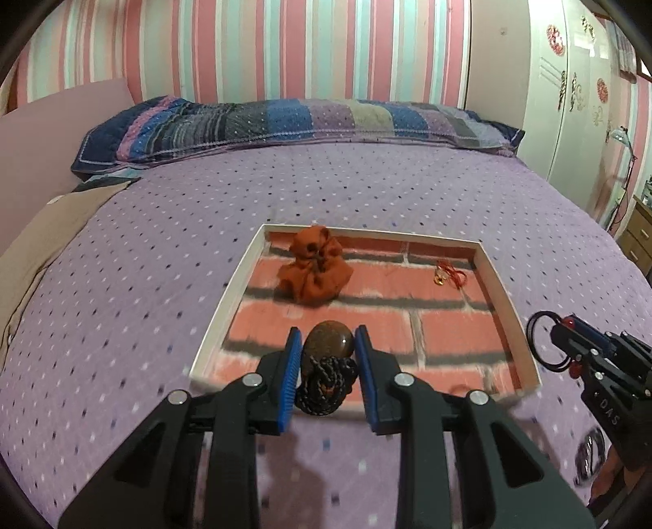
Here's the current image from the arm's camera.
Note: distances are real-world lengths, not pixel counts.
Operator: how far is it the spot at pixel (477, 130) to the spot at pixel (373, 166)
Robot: I get 0.842 m.
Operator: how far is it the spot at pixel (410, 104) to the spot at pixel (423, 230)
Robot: I get 1.106 m.
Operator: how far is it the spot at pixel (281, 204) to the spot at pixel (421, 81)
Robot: I get 1.508 m.
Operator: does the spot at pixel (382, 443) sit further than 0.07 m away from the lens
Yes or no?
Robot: yes
